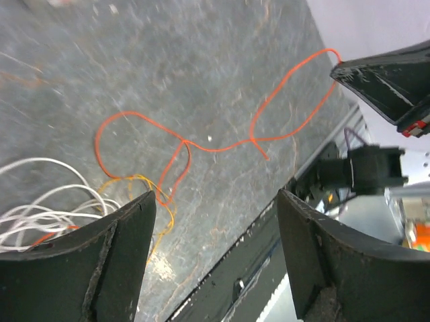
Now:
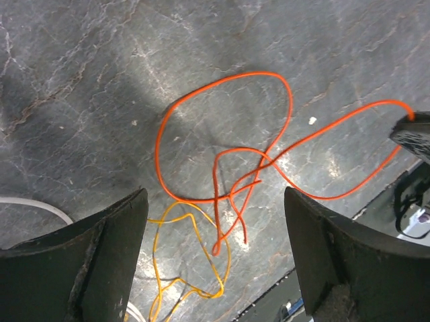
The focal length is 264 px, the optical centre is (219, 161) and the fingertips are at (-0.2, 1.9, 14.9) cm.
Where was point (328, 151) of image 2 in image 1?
[226, 157]
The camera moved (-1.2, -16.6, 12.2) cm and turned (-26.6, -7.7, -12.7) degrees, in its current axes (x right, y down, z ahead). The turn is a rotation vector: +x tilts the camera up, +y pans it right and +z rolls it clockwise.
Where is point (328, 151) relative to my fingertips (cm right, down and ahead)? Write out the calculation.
In image 1: (226, 157)
Lens distortion: small
With the camera's turn undone = (226, 157) rotated by (26.6, 7.7, 12.7) degrees = (281, 30)
Parallax in y = 30 - 151 = -121 px
Pixels from centre = 30 - 161 = -131 px
Depth = (focal length · move down - pixels from centre · move ahead) / parallax = (264 · (-16.6) - (-131) · 12.2) / (-121) = (-4382.4 - (-1598.2)) / (-121) = -2784.2 / (-121) = 23.0 cm
Right of the camera = (x - centre x) · depth / focal length = (328 - 219) · 23.0 / 264 = 9.5 cm
Down from the camera = (y - centre y) · depth / focal length = (151 - 161) · 23.0 / 264 = -0.9 cm
Offset = (right, down, depth) - fingertips = (9.5, -0.9, 23.0) - (-0.2, 1.9, 14.9) = (9.7, -2.8, 8.1) cm
Between the fingers? no
